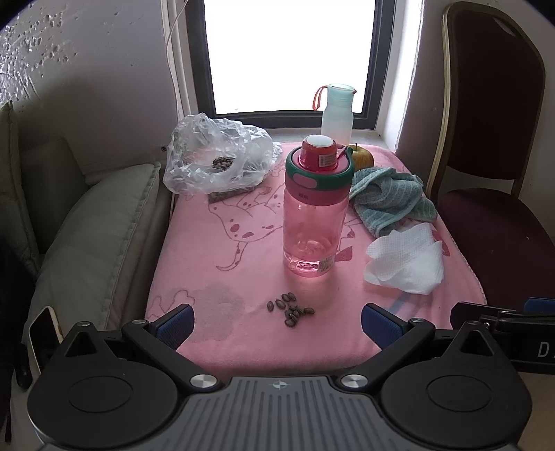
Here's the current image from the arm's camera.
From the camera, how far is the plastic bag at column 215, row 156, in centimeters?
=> about 48.8 centimeters
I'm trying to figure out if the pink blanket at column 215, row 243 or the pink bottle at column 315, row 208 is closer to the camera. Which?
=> the pink bottle
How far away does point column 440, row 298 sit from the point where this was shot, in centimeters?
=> about 32.1 centimeters
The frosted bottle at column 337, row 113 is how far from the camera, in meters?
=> about 0.479 meters
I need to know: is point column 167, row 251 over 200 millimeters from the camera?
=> yes
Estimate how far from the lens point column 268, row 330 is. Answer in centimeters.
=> about 30.1 centimeters
